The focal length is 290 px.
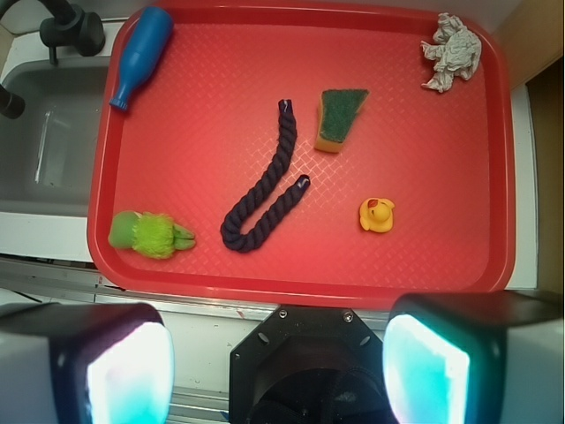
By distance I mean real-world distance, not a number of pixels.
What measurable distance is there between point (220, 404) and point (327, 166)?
249 mm

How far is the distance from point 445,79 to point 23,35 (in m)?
0.499

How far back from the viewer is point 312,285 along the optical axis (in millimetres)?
268

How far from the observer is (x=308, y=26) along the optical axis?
30.1 centimetres

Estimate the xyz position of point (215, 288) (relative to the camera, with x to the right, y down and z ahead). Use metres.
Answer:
(-0.048, 0.065, 0.263)

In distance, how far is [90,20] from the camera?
28.8 cm

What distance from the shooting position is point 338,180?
0.918 ft

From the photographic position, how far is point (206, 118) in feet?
0.959

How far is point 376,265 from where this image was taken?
271mm

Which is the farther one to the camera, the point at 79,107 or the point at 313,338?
the point at 79,107

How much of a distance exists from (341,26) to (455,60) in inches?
4.72

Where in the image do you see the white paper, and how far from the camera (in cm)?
(452, 53), 26.6 cm

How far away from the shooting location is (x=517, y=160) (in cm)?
28.4

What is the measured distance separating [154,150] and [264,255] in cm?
15.2

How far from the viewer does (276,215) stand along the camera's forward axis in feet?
0.889

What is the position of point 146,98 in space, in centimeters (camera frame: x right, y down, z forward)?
(-12.8, -12.3, 29.8)
